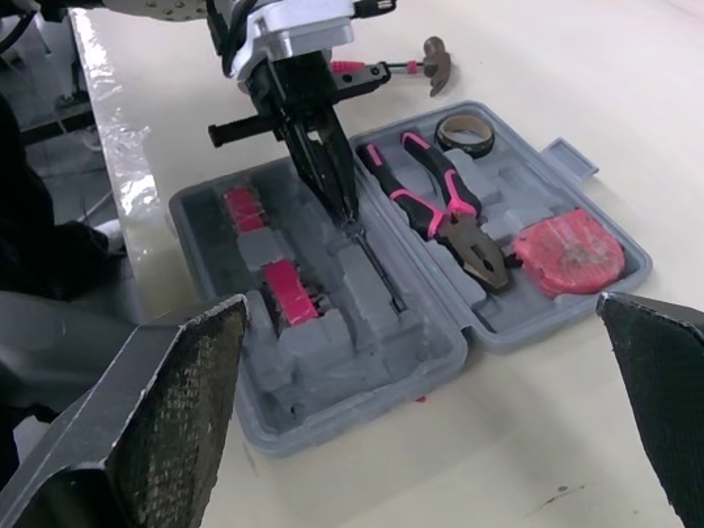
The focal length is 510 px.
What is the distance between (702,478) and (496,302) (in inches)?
8.51

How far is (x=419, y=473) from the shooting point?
234mm

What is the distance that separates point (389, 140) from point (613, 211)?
163 millimetres

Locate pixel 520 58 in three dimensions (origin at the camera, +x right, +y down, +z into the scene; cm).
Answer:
(15.3, -18.8, 45.8)

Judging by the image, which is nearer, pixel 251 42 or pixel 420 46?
pixel 251 42

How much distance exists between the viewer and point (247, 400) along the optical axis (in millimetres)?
250

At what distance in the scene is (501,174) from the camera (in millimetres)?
348

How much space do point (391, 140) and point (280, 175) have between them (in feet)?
0.282

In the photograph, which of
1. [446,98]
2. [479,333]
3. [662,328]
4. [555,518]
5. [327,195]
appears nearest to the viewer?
[662,328]

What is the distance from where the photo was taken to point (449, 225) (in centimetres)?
31.3

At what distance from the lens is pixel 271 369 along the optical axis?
0.265m

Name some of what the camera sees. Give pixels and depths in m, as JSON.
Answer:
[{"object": "black tape roll", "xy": [462, 132], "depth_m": 0.376}, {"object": "thin screwdriver", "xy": [377, 259], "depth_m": 0.304}]

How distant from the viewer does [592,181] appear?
13.69 inches

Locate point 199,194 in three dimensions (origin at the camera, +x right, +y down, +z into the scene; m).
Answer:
(-0.103, -0.047, 0.349)

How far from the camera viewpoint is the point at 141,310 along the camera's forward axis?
1.040 feet

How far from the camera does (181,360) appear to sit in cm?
7.2

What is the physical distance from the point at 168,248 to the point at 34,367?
0.115 meters

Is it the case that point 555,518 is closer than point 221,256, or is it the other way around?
point 555,518
